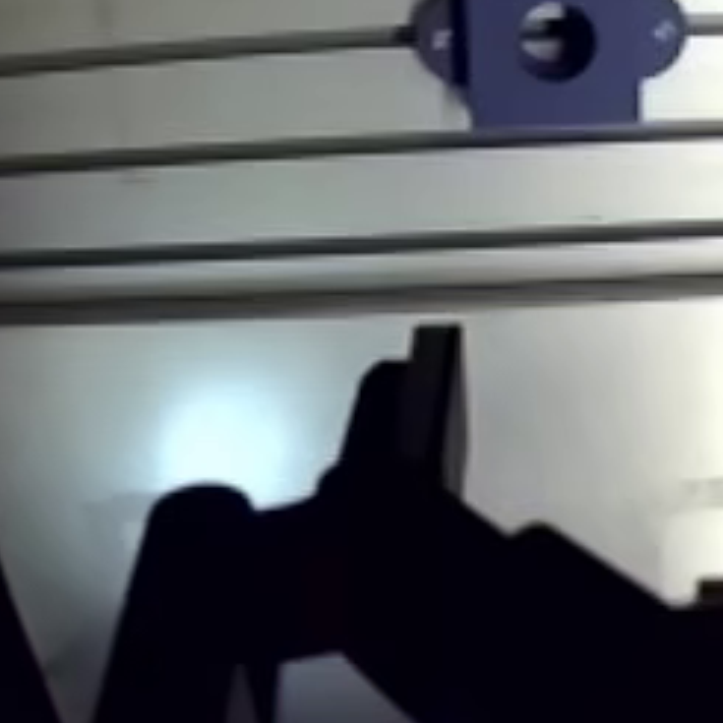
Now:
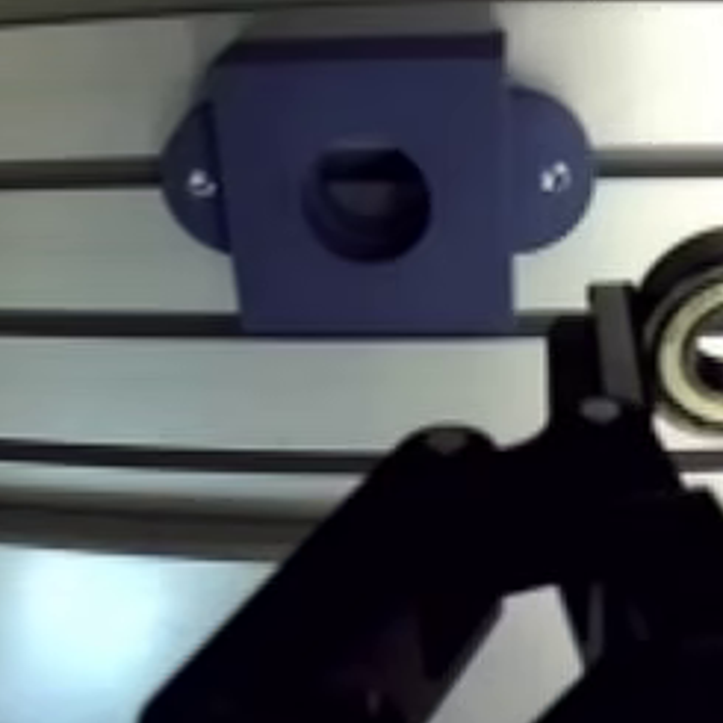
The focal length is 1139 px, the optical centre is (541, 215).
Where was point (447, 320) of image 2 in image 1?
[602, 120]
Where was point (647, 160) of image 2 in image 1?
[714, 22]
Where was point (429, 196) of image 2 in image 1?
[594, 40]
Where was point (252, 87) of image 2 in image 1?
out of view
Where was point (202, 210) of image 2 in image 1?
[442, 57]
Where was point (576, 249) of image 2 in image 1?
[676, 76]
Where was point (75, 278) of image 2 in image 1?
[340, 112]
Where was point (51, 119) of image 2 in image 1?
[335, 2]
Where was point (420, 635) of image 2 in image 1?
on the gripper
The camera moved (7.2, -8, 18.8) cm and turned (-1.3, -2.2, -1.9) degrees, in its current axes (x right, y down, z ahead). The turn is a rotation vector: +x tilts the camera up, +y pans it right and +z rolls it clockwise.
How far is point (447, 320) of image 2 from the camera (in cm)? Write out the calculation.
Match in image 1: (602, 120)
Lens distortion: small
Corrected for the turn = (602, 120) rotated by (1.3, 2.2, 1.9) degrees = (650, 96)
Shift in y = 96 - 320 = -224 px
Pixels from centre = 96 - 215 = -119 px
Depth = (focal length * move down - pixels from centre * move ahead) / shift = (1139 * (-8) - (-119) * 18.8) / (-224) = (-9112 - (-2237.2)) / (-224) = -6874.8 / (-224) = 30.7 cm
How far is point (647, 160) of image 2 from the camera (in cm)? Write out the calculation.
Match in image 1: (714, 22)
Lens distortion: small
Corrected for the turn = (714, 22) rotated by (1.3, 2.2, 1.9) degrees = (767, 1)
Shift in y = 1 - 160 = -159 px
Pixels from centre = 1 - 215 = -214 px
Depth = (focal length * move down - pixels from centre * move ahead) / shift = (1139 * (-8) - (-214) * 18.8) / (-159) = (-9112 - (-4023.2)) / (-159) = -5088.8 / (-159) = 32.0 cm
